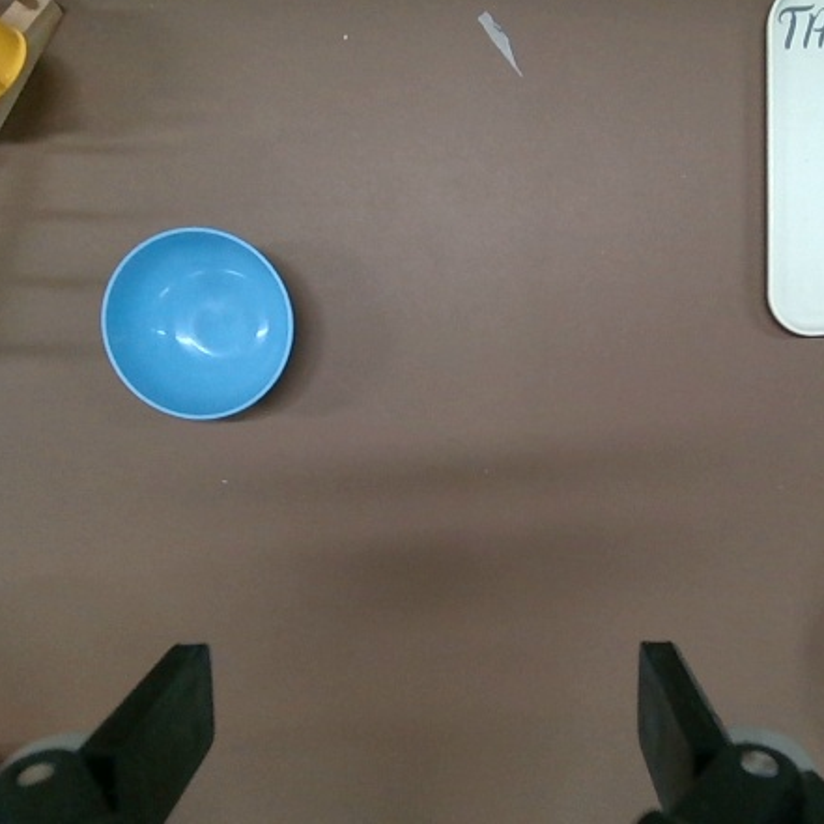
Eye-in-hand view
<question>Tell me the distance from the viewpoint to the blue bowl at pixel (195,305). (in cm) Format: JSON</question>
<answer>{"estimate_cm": 54.0}</answer>
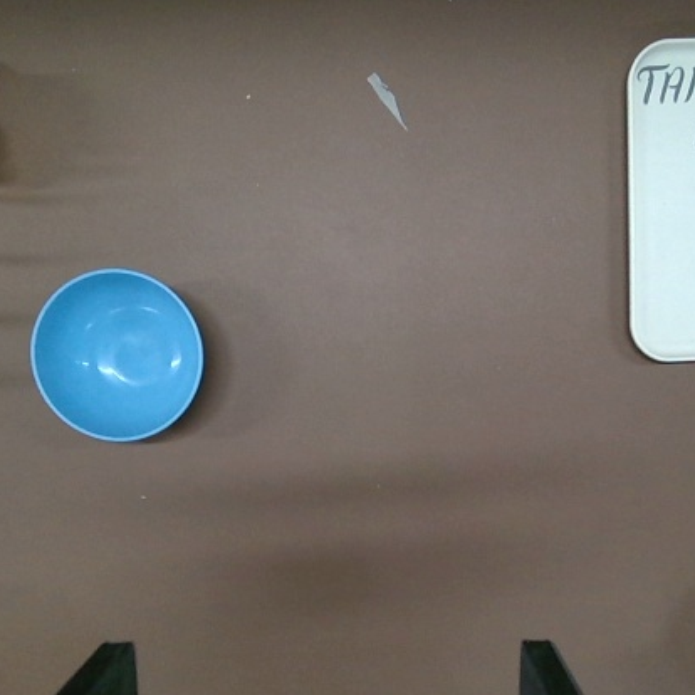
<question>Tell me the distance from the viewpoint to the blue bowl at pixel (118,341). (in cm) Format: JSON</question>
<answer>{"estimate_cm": 54.1}</answer>
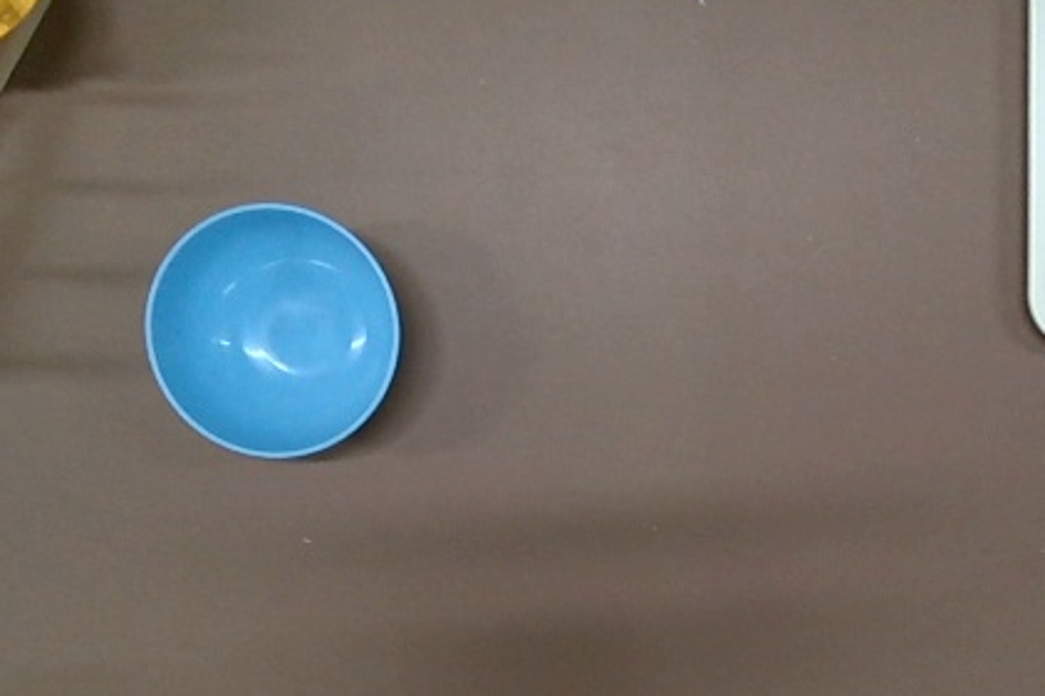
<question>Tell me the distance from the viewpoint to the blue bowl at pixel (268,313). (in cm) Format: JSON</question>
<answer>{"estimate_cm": 54.1}</answer>
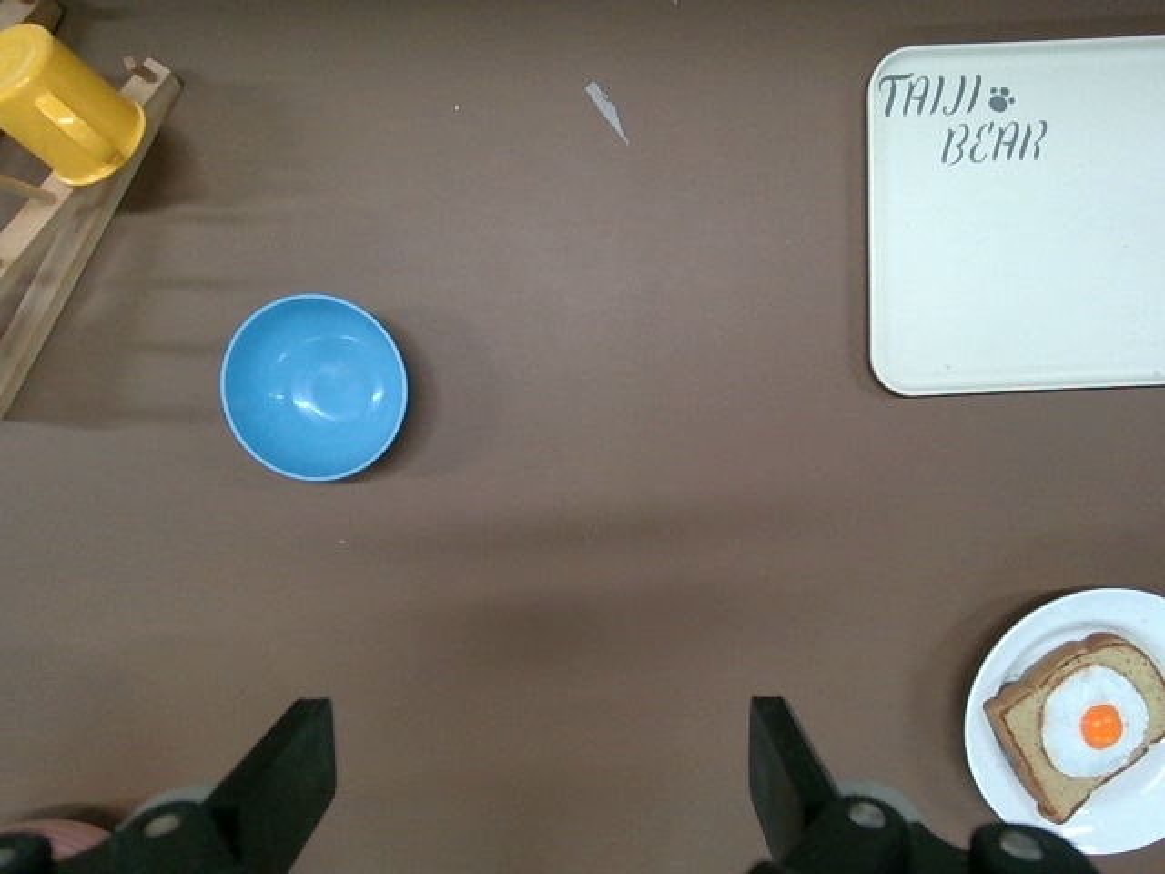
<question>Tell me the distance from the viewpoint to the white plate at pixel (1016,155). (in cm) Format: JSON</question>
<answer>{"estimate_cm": 54.4}</answer>
